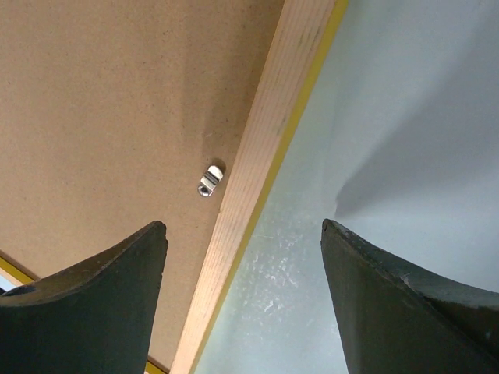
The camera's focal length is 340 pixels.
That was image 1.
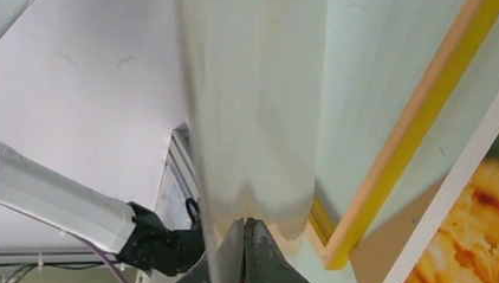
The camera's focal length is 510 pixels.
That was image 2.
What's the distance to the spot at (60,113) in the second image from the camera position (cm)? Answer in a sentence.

The spot at (60,113) in the second image is at a depth of 88.4cm.

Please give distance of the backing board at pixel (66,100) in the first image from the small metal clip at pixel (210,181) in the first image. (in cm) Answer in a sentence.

The distance from the backing board at pixel (66,100) in the first image to the small metal clip at pixel (210,181) in the first image is 9.5cm.

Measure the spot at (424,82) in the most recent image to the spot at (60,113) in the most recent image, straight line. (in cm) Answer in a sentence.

Between the spot at (424,82) in the most recent image and the spot at (60,113) in the most recent image, the distance is 67.2cm.

